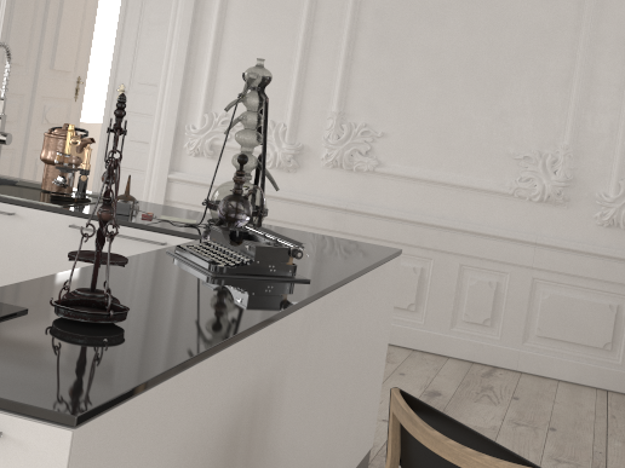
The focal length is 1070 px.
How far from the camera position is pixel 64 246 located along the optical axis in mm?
3954

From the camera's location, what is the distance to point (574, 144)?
6.27 m

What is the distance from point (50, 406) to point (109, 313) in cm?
54

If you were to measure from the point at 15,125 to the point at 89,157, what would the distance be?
3.77 m

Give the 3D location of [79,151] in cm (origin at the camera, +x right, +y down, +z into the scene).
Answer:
(-95, -34, 439)

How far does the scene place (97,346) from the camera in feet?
6.99

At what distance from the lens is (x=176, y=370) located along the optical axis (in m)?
2.08

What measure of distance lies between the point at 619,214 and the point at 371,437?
2619 millimetres

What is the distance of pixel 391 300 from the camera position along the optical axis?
4215 millimetres

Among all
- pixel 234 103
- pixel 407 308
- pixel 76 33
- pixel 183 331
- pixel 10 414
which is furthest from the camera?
pixel 76 33

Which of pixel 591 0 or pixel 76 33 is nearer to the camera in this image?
pixel 591 0

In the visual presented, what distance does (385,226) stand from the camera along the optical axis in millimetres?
6598

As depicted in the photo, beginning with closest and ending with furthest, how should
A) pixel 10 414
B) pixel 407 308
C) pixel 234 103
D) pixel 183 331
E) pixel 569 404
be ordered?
pixel 10 414, pixel 183 331, pixel 234 103, pixel 569 404, pixel 407 308

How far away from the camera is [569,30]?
6.22 m

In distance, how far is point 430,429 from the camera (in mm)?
2403

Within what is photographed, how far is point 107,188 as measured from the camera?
2.46 meters

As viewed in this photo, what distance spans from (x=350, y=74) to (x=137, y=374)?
190 inches

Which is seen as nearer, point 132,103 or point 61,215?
point 61,215

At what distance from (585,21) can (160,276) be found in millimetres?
4040

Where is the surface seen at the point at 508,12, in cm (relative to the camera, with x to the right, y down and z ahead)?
(118, -133, 631)

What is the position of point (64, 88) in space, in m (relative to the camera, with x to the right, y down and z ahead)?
(-1.90, -1.11, 8.17)

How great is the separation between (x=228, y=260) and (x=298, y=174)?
352 cm

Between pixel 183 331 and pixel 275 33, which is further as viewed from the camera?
pixel 275 33
